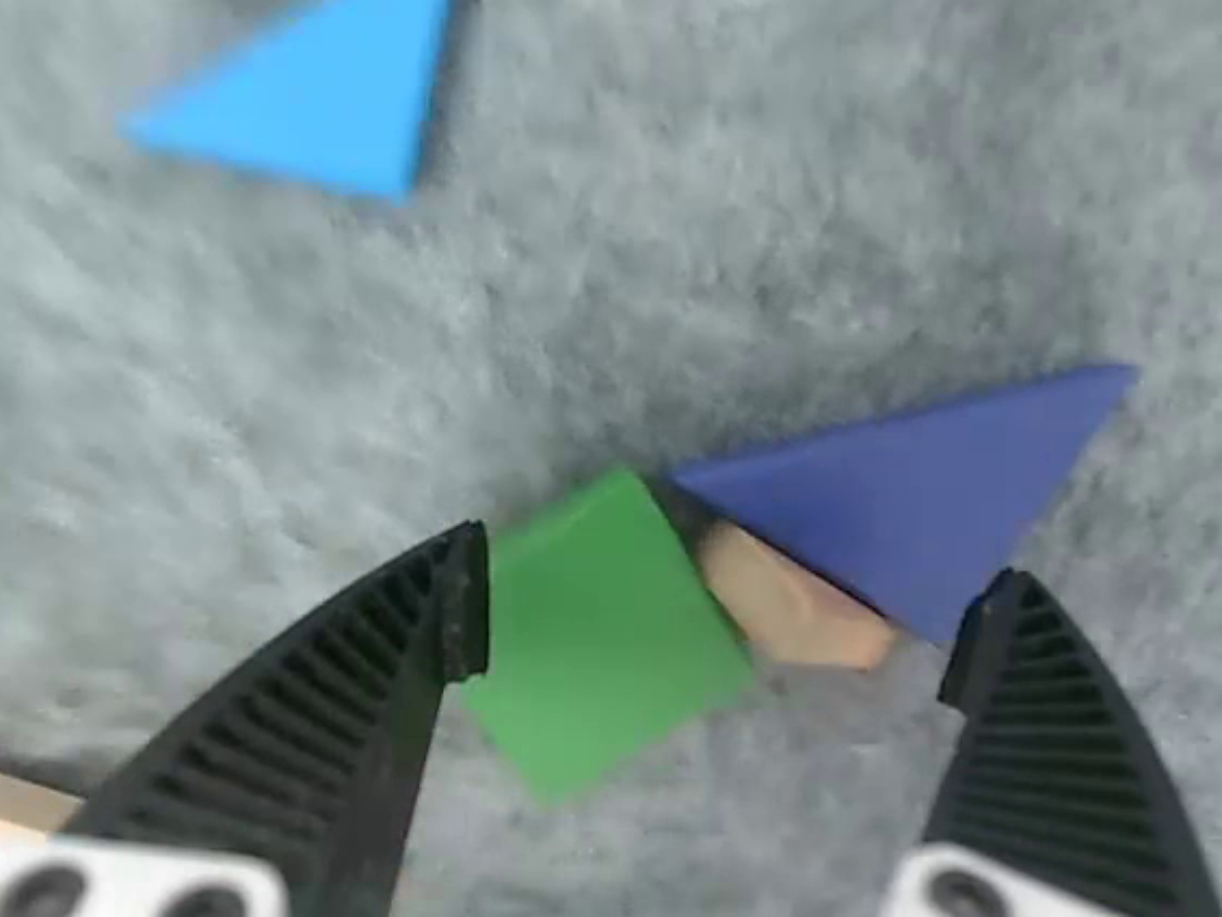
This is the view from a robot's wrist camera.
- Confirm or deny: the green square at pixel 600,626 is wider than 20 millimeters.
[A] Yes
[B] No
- A
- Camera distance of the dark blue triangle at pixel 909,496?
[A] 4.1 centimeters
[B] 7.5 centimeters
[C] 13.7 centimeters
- C
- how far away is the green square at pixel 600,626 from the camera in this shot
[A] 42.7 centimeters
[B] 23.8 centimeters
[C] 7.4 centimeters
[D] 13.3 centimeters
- D
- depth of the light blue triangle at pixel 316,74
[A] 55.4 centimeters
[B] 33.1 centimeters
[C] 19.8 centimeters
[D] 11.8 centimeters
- D
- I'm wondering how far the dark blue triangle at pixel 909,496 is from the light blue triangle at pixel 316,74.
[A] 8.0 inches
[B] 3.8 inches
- B
